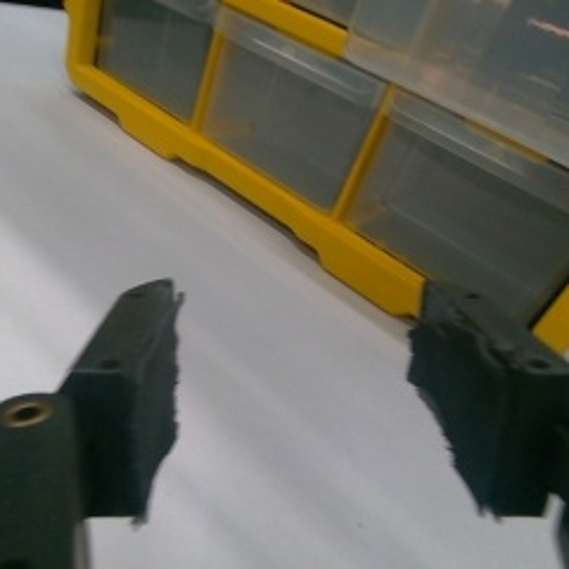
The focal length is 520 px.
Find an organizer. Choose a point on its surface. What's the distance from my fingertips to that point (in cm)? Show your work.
Where the fingertips would meet: at (293, 314), depth: about 11.2 cm
Organizer: at (292, 100), depth: about 29.8 cm
Forward = object depth - fingertip depth = 29.8 - 11.2 = 18.6 cm
Right of the fingertips: about 1.4 cm
Down from the fingertips: about -11.3 cm
Distance = sqrt(forward^2 + right^2 + down^2) = sqrt(18.6^2 + 1.4^2 + (-11.3)^2) = 21.8 cm
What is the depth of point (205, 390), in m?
0.205
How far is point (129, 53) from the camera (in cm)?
37.1
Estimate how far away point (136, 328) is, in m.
0.081
